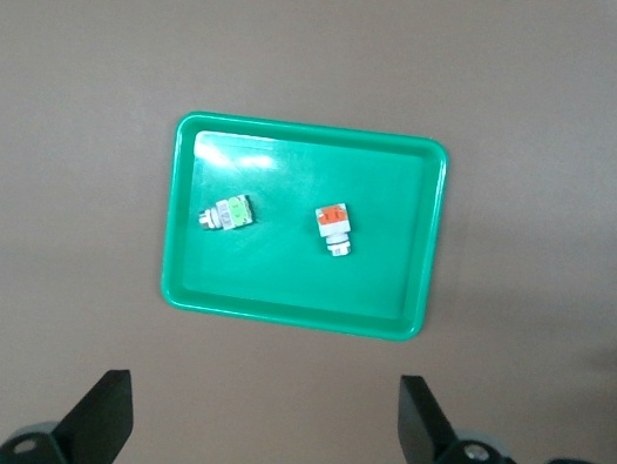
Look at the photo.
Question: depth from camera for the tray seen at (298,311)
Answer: 59.5 centimeters

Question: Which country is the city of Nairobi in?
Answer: Nairobi is in Kenya.

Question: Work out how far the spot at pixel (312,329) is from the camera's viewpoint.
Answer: 60.5 centimeters

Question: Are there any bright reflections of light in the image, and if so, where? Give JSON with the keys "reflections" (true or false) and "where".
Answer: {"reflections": true, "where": "on the upper left part of the tray's shiny inside"}

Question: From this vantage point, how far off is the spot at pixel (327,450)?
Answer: 62.1 centimeters

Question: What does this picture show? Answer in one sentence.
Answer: A green tray holding two small, mostly white objects, one with a green patch and one with an orange patch, sits on a plain greyish-brown surface, with two dark gripper fingers at the bottom edge.

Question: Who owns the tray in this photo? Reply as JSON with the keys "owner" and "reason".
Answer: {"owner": null, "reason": "The photo doesn't show who owns the tray."}

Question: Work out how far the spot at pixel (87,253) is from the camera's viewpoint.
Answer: 60.6 centimeters

